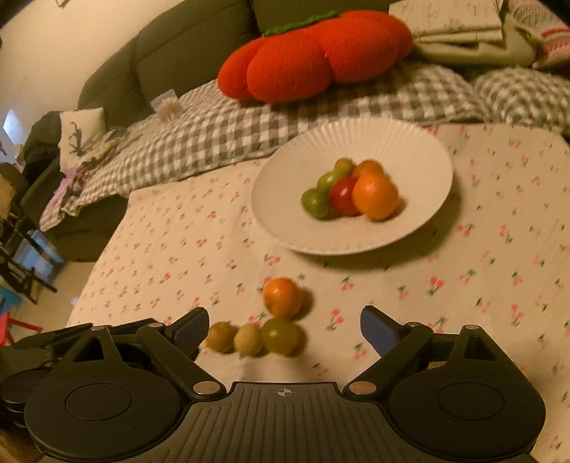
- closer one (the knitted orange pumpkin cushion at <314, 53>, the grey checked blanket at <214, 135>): knitted orange pumpkin cushion
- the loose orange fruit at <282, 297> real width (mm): 35
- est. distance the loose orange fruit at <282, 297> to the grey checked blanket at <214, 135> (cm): 34.1
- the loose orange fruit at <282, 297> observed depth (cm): 21.4
